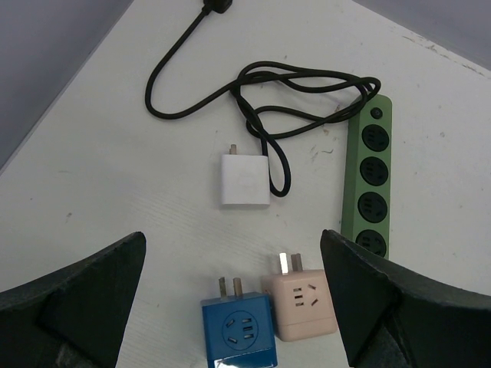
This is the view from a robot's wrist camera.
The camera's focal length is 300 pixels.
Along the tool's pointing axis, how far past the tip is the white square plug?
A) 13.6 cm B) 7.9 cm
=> A
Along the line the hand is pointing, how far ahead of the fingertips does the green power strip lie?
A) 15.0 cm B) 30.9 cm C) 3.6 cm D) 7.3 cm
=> A
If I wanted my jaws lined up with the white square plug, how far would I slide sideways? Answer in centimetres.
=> 0.4 cm right.
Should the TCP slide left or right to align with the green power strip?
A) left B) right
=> B
